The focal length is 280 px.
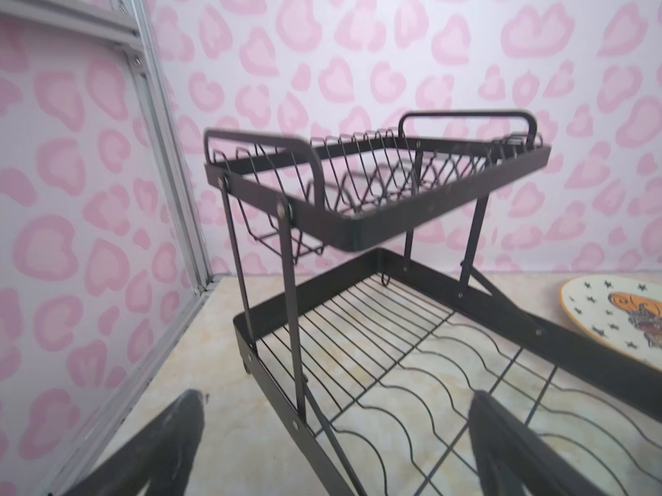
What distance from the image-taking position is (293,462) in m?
0.268

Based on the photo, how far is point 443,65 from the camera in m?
0.435

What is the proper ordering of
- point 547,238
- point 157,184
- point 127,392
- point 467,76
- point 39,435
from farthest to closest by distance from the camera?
point 547,238 → point 157,184 → point 467,76 → point 127,392 → point 39,435

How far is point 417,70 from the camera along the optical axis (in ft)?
1.440

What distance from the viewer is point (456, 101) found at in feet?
1.486

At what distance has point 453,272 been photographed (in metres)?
0.562

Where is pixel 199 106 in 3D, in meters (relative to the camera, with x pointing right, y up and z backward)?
(-0.225, 0.225, -0.474)

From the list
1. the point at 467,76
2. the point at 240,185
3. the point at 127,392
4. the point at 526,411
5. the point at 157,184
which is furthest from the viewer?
the point at 157,184

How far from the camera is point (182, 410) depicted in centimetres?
8.4

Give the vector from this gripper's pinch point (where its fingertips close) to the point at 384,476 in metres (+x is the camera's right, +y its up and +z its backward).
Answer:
(0.046, -0.130, -0.140)

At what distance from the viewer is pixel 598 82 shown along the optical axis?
43.1 centimetres

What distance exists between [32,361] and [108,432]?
112 mm

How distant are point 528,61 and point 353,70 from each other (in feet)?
0.890

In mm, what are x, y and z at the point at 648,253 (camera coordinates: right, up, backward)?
(615, -11, -533)

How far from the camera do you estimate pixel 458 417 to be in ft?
0.900

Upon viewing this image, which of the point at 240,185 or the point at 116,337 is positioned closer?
the point at 240,185

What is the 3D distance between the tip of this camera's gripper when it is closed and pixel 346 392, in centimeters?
23.0

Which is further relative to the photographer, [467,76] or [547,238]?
[547,238]

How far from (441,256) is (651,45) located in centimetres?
41.7

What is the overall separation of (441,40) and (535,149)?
27.4cm

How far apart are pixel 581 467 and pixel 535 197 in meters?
0.409

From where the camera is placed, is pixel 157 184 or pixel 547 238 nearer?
pixel 157 184

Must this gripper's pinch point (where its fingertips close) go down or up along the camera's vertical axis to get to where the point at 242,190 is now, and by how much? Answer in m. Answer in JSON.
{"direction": "up", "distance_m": 0.090}

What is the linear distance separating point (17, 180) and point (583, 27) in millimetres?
746

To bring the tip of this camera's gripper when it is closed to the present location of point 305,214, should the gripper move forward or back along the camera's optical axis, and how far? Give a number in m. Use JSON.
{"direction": "forward", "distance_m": 0.049}

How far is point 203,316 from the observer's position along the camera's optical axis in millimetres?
463

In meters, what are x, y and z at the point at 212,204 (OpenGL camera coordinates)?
(-0.232, 0.080, -0.546)
